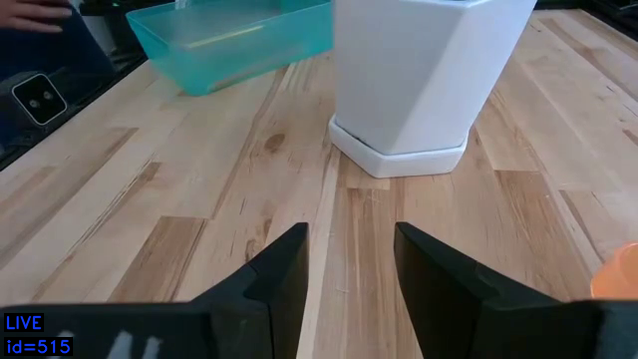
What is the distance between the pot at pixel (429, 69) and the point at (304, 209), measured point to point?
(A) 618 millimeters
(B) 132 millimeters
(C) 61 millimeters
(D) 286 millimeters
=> B
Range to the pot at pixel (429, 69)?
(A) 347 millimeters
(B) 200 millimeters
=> B
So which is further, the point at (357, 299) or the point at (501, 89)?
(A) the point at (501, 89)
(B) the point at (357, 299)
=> A
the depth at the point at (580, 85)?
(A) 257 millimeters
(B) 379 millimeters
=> B
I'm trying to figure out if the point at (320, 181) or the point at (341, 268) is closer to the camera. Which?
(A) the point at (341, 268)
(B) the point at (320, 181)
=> A
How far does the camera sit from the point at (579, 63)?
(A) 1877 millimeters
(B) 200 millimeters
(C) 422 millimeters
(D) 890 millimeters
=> C
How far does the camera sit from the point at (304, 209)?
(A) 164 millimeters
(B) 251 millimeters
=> B
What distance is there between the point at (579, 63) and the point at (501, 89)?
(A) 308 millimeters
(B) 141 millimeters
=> B
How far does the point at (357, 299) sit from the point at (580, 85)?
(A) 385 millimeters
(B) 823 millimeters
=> A
